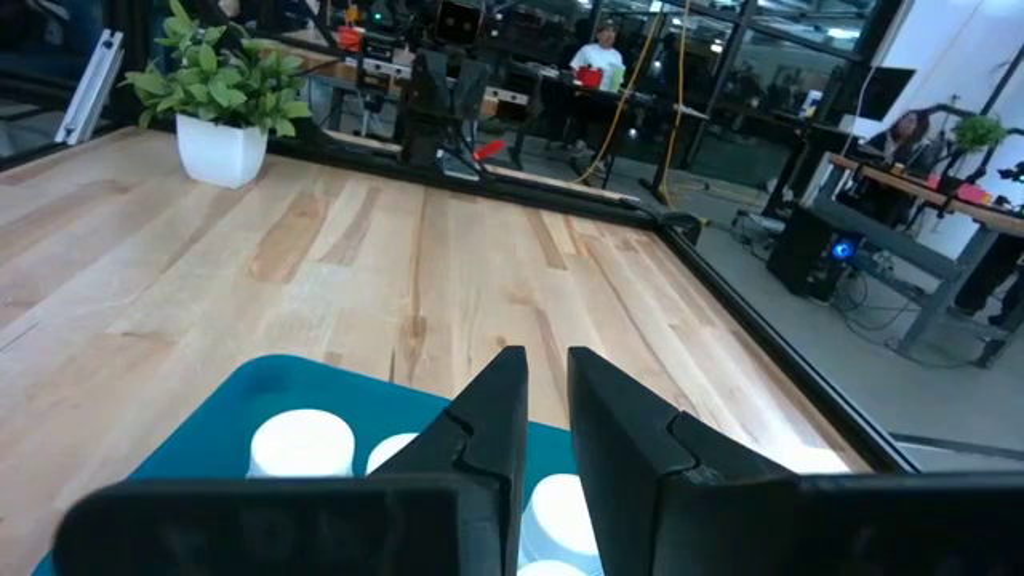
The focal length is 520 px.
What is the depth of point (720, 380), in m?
0.45
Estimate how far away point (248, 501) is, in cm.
3.5
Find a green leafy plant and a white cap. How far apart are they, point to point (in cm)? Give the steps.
Green leafy plant: pixel (232, 87), depth ≈ 48.0 cm
White cap: pixel (304, 440), depth ≈ 18.2 cm
Difference across the image ≈ 30.1 cm
Depth difference = 48.0 - 18.2 = 29.8 cm
Distance = sqrt(difference across the image^2 + depth difference^2) = sqrt(30.1^2 + 29.8^2) = 42.4 cm
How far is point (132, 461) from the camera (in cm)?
24.4
